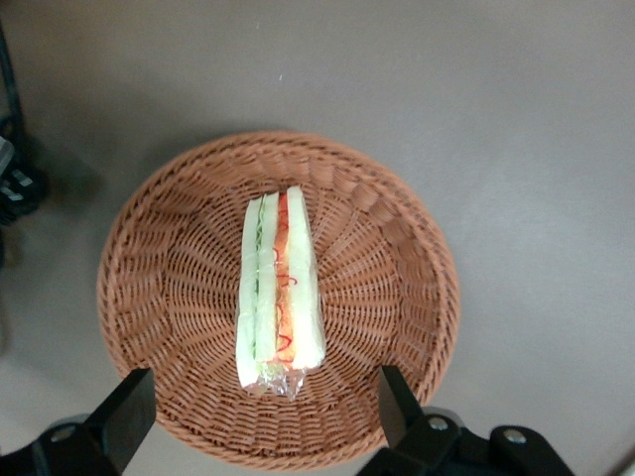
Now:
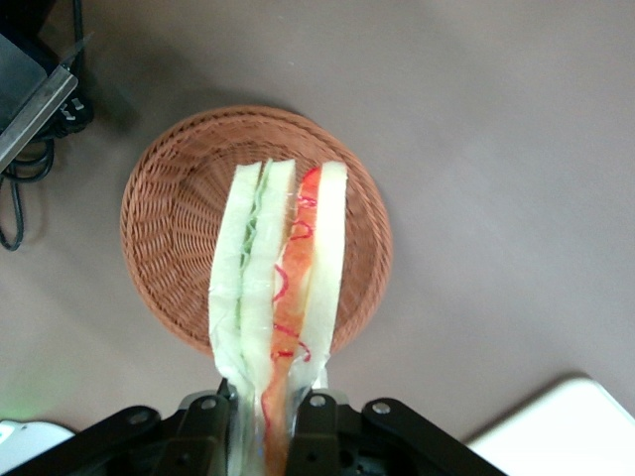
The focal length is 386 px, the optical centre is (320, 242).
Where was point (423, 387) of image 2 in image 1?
hidden
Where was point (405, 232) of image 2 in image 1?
[459, 254]
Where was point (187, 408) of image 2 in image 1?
on the gripper
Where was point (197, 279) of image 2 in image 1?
[211, 367]
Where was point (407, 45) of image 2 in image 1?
[417, 27]
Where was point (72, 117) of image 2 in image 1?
[18, 195]
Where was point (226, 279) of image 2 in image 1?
moved
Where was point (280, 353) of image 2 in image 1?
moved
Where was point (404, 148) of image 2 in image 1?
[438, 151]
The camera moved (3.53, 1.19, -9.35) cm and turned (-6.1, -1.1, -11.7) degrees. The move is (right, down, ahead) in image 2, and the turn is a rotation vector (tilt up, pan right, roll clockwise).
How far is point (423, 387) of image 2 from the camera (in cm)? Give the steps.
In image 1: hidden, so can't triangulate
Depth ~ 50.4 cm
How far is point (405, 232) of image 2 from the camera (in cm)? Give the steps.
In image 1: (459, 254)
Lens distortion: small
Corrected for the turn = (459, 254) rotated by (6.1, 1.1, 11.7) degrees = (466, 242)
Shift in x = 466 - 405 = 61 px
Pixels from centre = 466 - 320 = 146 px
Depth = (focal length * move right - pixels from centre * move ahead) / shift = (386 * 3.53 - 146 * (-9.35)) / 61 = (1362.58 - (-1365.1)) / 61 = 2727.68 / 61 = 44.7 cm
